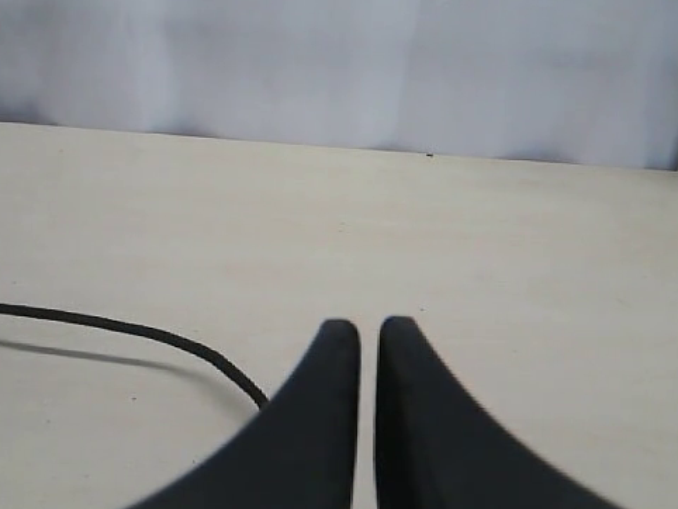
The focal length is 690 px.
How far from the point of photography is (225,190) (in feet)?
2.039

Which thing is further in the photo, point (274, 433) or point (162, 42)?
point (162, 42)

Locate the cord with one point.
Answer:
[85, 321]

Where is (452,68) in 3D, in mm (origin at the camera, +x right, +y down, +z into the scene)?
(112, -184, 674)

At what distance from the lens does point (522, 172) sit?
71.8 centimetres

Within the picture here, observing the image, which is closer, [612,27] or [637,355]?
[637,355]

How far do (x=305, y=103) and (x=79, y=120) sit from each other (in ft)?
0.775

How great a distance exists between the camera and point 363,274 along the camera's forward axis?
1.730 ft

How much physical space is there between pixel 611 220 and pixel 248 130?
371 mm

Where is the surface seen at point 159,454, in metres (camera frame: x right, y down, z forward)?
(-0.092, 0.103, 0.368)

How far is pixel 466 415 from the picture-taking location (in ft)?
0.277

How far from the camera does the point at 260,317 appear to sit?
1.552 feet

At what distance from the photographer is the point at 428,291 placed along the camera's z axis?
20.29 inches

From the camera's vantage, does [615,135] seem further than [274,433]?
Yes

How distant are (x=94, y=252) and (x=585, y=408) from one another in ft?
1.163

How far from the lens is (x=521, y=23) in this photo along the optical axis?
0.644m

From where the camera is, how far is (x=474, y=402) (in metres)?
0.089

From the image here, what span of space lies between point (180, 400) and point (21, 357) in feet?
0.332
